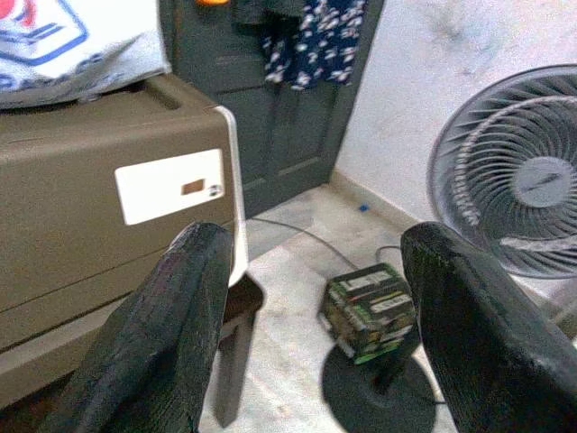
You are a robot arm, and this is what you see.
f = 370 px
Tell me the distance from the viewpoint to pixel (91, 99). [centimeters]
around 35.3 cm

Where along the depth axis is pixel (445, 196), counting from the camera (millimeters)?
around 500 mm

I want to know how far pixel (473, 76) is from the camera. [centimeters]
around 106.6 cm

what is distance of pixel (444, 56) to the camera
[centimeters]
around 109.8 cm

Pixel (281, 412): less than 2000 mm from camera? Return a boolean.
true

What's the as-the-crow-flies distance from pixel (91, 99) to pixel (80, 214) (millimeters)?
around 140 mm

